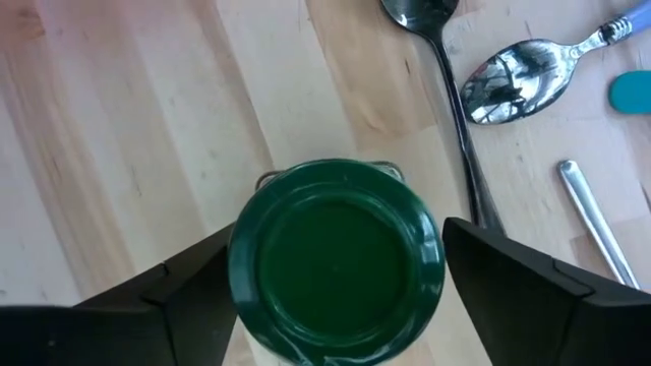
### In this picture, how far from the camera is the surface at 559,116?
16.8 centimeters

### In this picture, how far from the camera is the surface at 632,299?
6.1 centimeters

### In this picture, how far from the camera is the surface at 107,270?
17.5 centimeters

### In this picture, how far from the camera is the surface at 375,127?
17.0 centimeters

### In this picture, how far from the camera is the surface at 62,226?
17.5 centimeters

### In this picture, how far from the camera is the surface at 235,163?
17.2 centimeters

